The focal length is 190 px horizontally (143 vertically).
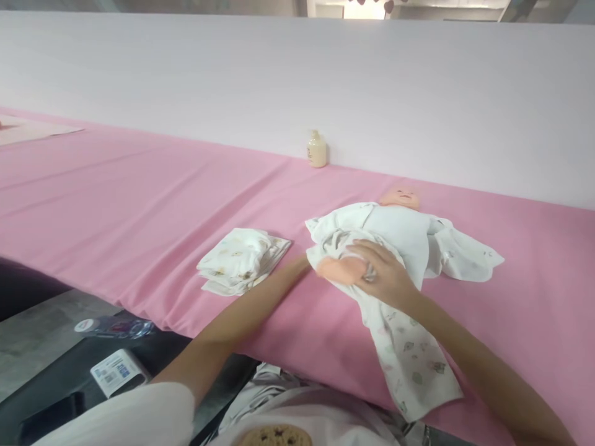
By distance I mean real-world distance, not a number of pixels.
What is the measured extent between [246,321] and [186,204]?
490mm

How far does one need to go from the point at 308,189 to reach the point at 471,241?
1.657 feet

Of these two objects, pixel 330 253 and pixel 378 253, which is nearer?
pixel 378 253

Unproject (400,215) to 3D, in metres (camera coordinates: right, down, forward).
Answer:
(0.245, -0.024, 0.423)

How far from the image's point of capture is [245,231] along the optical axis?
0.480m

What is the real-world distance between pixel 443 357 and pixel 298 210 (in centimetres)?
51.6

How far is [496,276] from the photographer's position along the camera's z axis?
1.141 ft

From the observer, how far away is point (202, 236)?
541 millimetres

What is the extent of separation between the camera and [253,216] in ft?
1.900

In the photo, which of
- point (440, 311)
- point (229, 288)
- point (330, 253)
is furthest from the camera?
point (229, 288)

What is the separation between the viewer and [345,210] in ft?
1.618

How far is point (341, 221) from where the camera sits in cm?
48.1

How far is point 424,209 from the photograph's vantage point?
57.0 cm

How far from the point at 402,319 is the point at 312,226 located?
1.053ft

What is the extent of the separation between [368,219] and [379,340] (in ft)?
1.019

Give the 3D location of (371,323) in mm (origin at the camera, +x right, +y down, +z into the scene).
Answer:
(109, 198, 270)

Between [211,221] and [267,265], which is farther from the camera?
[211,221]

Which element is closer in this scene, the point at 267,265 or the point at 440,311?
the point at 440,311

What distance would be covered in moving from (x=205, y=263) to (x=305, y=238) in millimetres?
216

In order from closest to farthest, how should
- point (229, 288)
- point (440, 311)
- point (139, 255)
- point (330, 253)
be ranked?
point (440, 311) < point (330, 253) < point (229, 288) < point (139, 255)

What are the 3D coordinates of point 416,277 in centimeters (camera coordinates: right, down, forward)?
(22.5, 13.9, 32.7)

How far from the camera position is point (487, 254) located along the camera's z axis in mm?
363

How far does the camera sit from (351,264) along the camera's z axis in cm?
24.0
